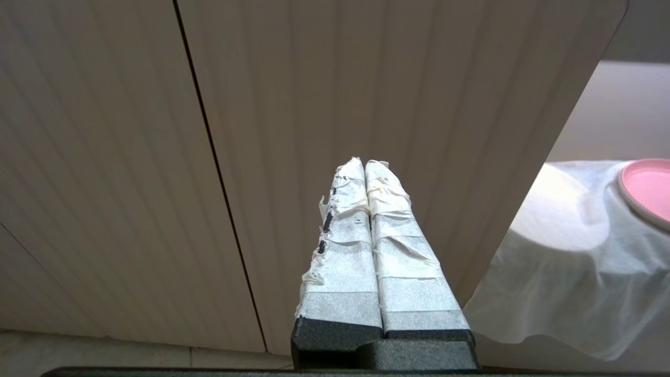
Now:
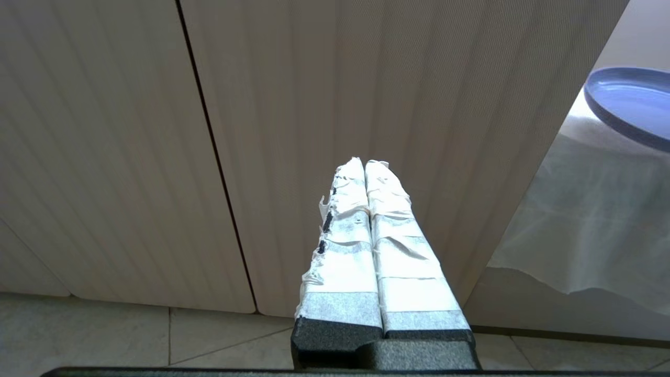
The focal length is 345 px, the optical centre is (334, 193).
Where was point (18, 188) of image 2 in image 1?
[74, 265]
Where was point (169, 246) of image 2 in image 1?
[194, 304]
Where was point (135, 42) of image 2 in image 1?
[179, 182]
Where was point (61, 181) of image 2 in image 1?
[110, 262]
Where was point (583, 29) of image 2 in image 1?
[509, 182]
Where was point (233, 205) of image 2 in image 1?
[248, 279]
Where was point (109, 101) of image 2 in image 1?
[155, 214]
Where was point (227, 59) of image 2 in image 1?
[247, 193]
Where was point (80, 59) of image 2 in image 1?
[136, 191]
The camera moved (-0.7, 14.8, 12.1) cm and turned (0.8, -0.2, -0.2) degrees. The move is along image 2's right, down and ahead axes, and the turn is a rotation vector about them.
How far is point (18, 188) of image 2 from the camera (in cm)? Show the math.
Same point in image 1: (74, 265)
Lens distortion: small
Corrected for the turn = (74, 265) rotated by (-0.8, 0.2, 0.2) degrees = (75, 269)
Disparity in y = 269 − 188 = 81 px
Pixels from centre = 269 − 193 = 76 px
Depth = (focal length × move down − pixels from centre × move ahead) ÷ disparity = (345 × 14.8 − 76 × 12.1) ÷ 81 = (5106 − 919.6) ÷ 81 = 4186.4 ÷ 81 = 51.7 cm
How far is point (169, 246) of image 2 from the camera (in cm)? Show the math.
Same point in image 1: (194, 304)
Lens distortion: small
Corrected for the turn = (194, 304) rotated by (-0.8, 0.2, 0.2) degrees = (194, 309)
Disparity in y = 309 − 246 = 63 px
Pixels from centre = 309 − 193 = 116 px
Depth = (focal length × move down − pixels from centre × move ahead) ÷ disparity = (345 × 14.8 − 116 × 12.1) ÷ 63 = (5106 − 1403.6) ÷ 63 = 3702.4 ÷ 63 = 58.8 cm
